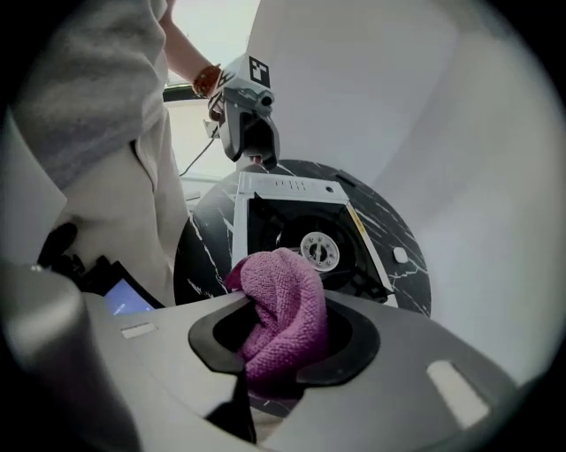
1. Is it the surface at [330, 200] or the surface at [355, 187] that's closer to the camera? Reply in plain English.
The surface at [330, 200] sits closer.
2. Camera distance of the surface at [196, 175]? Reply in plain English.
I'd say 112.5 centimetres.
3. In this picture, how far from the camera is the surface at [380, 298]? Reply in plain English.
About 17.2 centimetres.
4. Could you estimate how far the surface at [172, 223] is from the camera? Reply in plain English.
Looks like 21.9 centimetres.
